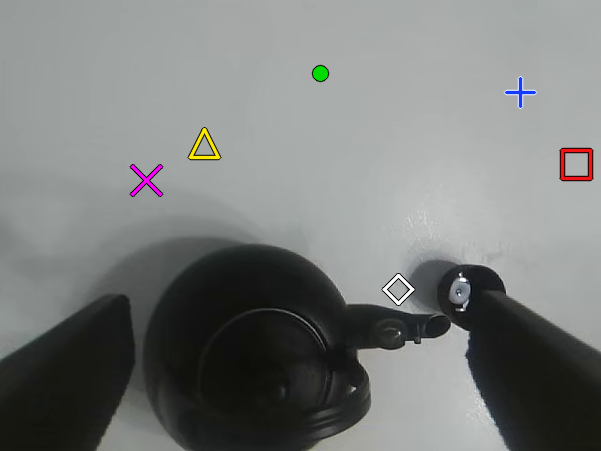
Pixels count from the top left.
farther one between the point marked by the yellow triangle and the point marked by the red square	The point marked by the red square.
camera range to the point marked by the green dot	12.5 inches.
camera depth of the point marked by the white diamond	13.2 inches.
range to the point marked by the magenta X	11.6 inches.
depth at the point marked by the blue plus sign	13.9 inches.
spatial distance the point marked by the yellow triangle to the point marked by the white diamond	5.5 inches.
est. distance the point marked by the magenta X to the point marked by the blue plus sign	9.0 inches.
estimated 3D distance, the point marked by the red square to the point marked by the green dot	7.0 inches.
